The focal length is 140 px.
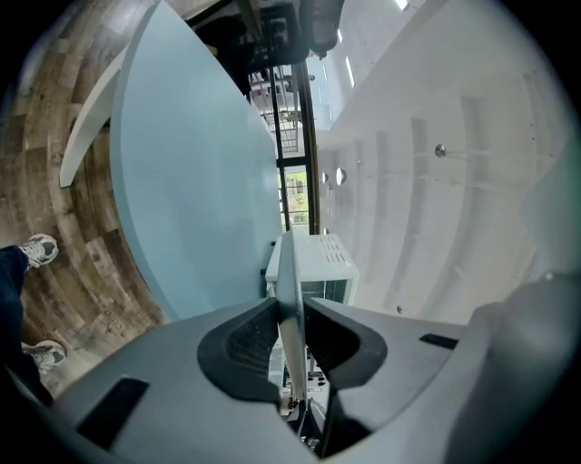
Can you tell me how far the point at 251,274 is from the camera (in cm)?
33.2

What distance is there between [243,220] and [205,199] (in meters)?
0.133

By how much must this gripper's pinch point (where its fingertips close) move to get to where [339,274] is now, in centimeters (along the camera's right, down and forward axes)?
(12.1, 5.7, 22.9)

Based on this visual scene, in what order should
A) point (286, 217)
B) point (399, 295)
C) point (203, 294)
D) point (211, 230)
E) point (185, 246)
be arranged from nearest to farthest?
point (185, 246), point (203, 294), point (211, 230), point (286, 217), point (399, 295)

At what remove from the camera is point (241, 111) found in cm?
27.5

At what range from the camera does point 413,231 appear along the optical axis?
2.667 m

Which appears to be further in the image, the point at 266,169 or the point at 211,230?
the point at 266,169

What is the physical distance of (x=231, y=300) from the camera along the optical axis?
22.2 cm

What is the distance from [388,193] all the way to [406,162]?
1.004 m

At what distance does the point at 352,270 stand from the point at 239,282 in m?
0.277

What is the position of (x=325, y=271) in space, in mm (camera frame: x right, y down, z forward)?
(94, 103, 345)

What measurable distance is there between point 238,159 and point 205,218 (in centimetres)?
18.0

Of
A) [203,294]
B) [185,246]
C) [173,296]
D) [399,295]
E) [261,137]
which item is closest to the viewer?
[173,296]

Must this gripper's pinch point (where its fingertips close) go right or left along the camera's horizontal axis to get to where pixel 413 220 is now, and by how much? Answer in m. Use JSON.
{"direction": "right", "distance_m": 2.965}

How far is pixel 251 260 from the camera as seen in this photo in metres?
0.334

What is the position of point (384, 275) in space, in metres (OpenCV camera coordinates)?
(2.977, 1.380, 3.716)

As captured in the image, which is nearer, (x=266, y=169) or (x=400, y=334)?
(x=400, y=334)

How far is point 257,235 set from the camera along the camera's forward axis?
1.294 feet

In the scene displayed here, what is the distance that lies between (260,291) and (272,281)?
56 millimetres

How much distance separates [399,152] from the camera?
268.0cm

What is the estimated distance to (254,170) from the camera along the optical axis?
1.271 ft

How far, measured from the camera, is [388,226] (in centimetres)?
356.4

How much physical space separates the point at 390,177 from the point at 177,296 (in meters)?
4.543

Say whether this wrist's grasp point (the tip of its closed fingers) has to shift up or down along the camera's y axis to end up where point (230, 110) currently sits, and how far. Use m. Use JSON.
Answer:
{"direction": "up", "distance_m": 0.308}

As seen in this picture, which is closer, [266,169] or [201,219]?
[201,219]

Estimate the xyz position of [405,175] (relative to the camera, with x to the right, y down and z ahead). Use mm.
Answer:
(2885, -1419, 2691)

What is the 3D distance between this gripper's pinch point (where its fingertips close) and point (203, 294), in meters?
0.132
